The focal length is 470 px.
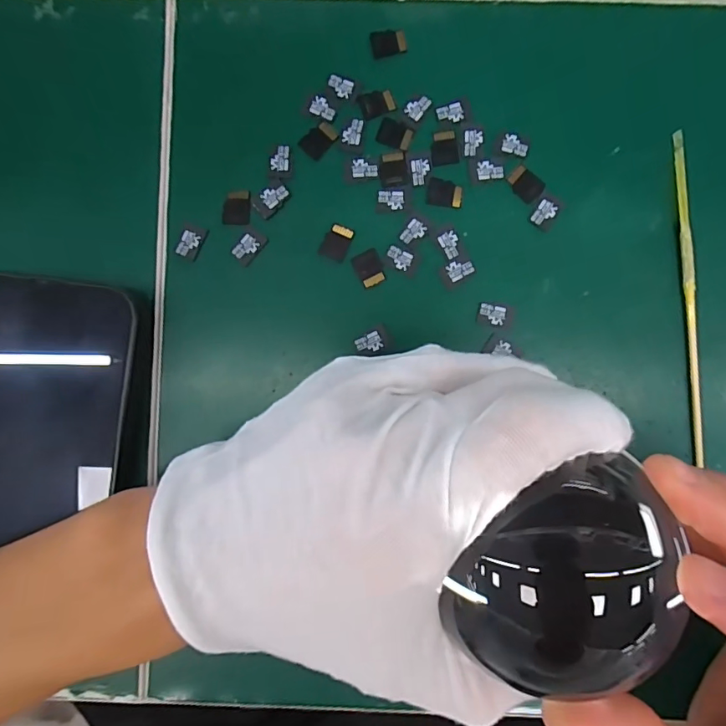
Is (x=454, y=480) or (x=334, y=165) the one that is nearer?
(x=454, y=480)

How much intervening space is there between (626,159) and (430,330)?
0.365 ft

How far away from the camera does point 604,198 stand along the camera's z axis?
203 mm

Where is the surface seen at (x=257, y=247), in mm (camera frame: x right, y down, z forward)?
(-45, -49, 203)

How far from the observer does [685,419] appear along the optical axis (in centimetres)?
19.9

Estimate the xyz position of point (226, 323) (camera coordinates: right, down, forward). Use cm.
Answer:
(-5.9, -1.7, 20.3)

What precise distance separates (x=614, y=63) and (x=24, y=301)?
264 millimetres

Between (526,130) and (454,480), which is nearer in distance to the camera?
(454,480)

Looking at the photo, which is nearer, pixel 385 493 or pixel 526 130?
pixel 385 493

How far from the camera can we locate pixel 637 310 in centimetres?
20.1

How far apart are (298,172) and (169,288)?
0.245 ft

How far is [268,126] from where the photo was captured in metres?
0.20

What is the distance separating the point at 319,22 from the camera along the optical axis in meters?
0.20

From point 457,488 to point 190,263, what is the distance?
15.0 centimetres

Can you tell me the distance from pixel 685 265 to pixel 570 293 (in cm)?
4.9

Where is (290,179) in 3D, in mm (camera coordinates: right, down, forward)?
(-31, -79, 204)

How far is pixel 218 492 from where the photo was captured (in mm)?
149

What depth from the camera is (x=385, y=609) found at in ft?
0.42

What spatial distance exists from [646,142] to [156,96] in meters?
0.21

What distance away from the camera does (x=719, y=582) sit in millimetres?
111

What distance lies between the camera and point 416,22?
20.6cm
